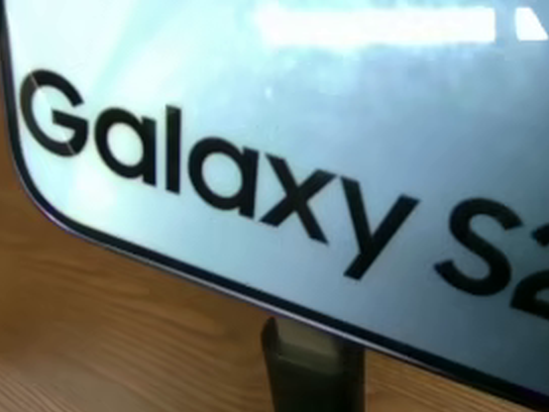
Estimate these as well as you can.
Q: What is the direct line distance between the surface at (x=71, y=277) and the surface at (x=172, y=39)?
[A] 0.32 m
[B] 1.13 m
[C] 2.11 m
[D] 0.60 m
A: [D]
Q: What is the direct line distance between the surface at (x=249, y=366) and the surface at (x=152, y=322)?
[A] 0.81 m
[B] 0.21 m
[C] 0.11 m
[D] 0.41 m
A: [C]
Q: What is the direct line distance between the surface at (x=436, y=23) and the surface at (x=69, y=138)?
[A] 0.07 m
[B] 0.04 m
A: [B]
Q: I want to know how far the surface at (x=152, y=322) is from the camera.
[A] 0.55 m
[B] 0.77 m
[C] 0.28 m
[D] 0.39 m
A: [A]
